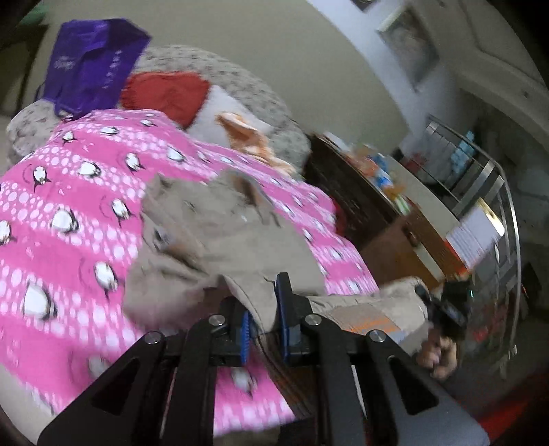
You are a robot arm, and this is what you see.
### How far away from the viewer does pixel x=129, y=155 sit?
Roughly 38.4 centimeters from the viewpoint.

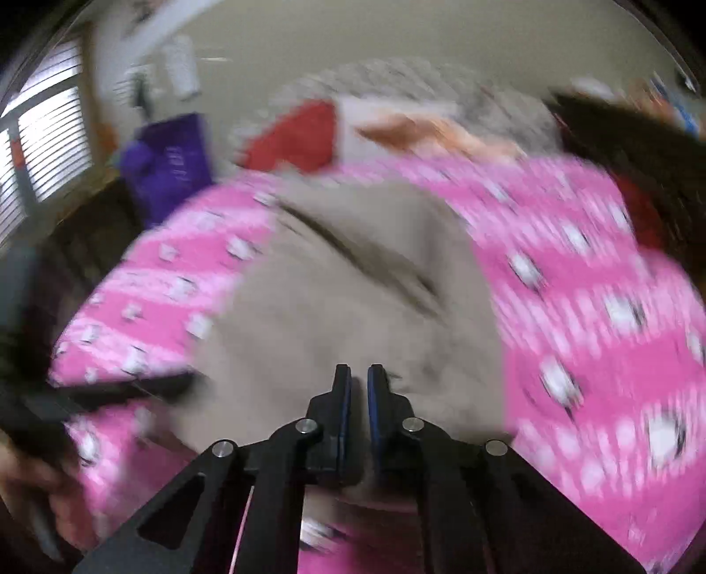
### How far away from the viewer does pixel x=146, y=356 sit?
Roughly 26.2 centimeters from the viewpoint.

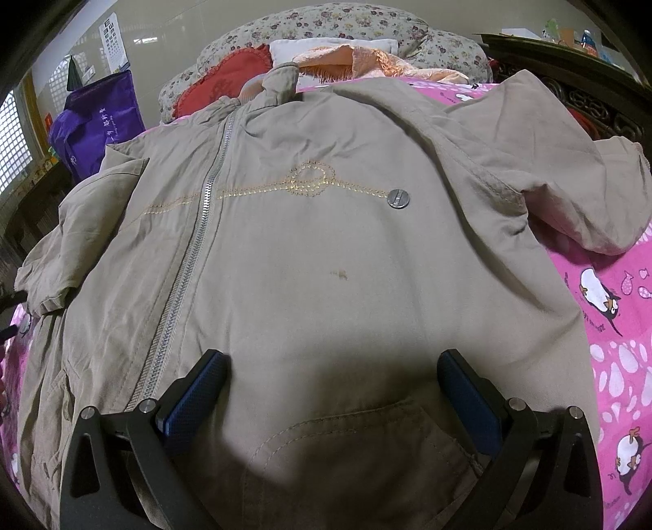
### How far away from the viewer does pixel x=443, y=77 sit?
Roughly 41.0 centimeters from the viewpoint.

